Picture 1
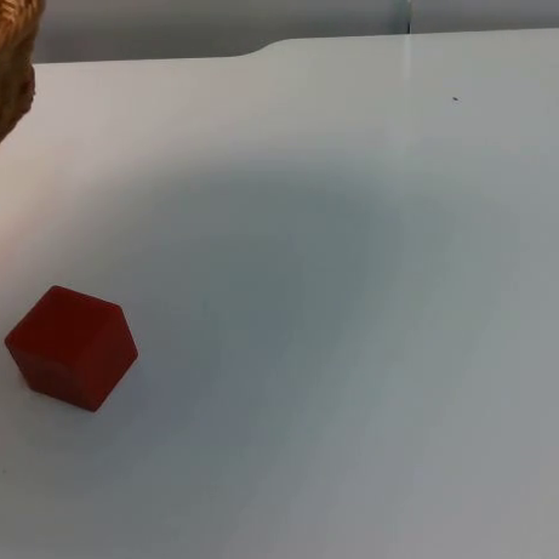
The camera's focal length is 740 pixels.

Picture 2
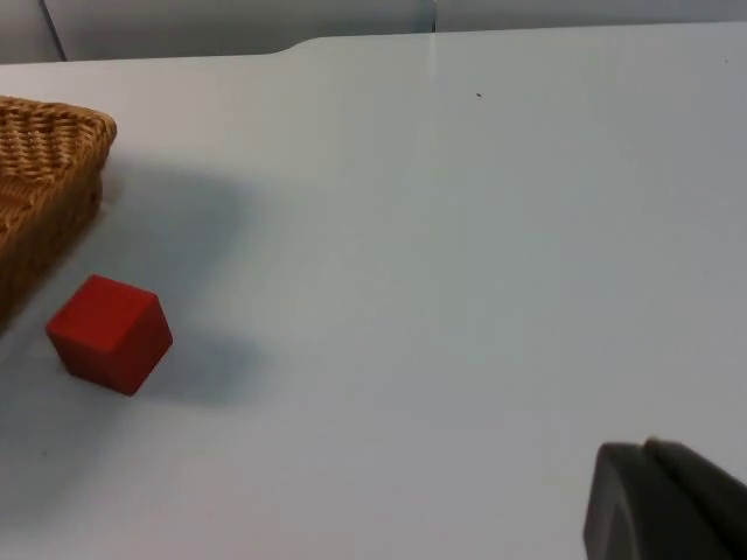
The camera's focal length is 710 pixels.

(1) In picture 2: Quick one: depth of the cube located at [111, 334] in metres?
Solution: About 0.428 m.
